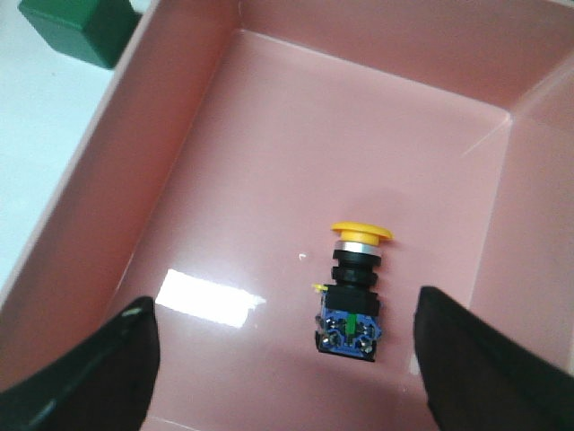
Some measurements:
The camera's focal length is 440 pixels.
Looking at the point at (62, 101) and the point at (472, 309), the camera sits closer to the point at (472, 309).
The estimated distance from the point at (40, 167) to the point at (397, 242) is 10 in.
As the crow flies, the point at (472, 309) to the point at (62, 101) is 12 in.
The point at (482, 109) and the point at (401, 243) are 5 in apart.
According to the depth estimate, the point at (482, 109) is 13 in from the camera.
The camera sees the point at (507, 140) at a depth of 12 in.
